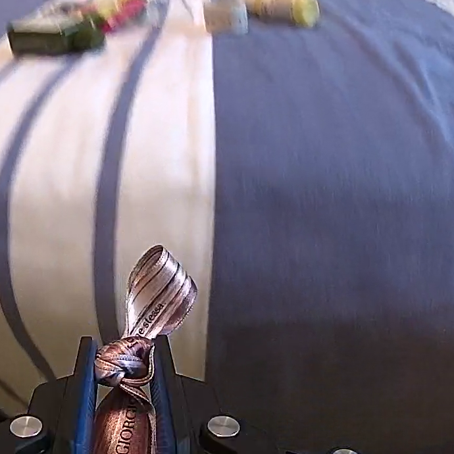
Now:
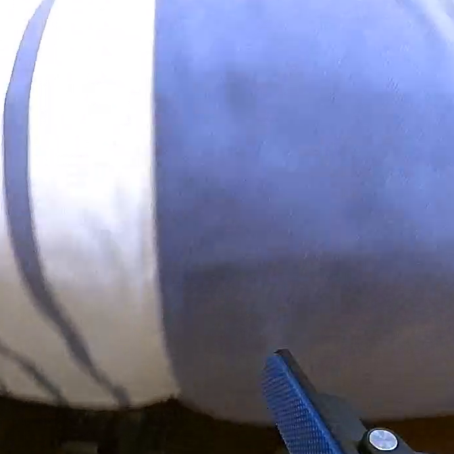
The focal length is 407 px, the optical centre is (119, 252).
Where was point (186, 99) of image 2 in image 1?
[239, 199]
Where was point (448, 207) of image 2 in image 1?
[431, 284]
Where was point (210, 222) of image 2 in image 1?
[251, 293]
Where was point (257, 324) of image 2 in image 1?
[279, 371]
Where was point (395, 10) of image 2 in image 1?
[405, 115]
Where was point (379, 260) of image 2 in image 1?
[375, 324]
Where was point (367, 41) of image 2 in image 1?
[379, 150]
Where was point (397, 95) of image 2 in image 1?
[398, 196]
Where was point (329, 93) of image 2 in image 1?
[345, 197]
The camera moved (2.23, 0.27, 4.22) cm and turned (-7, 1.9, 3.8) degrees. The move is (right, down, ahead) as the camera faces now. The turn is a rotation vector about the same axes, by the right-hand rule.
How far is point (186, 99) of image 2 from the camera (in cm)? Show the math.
Same point in image 1: (239, 199)
Lens distortion: too large to triangulate
Depth by eye: about 12.3 cm
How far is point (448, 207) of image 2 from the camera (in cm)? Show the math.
Same point in image 1: (431, 284)
Lens distortion: too large to triangulate
Depth by eye: about 10.6 cm
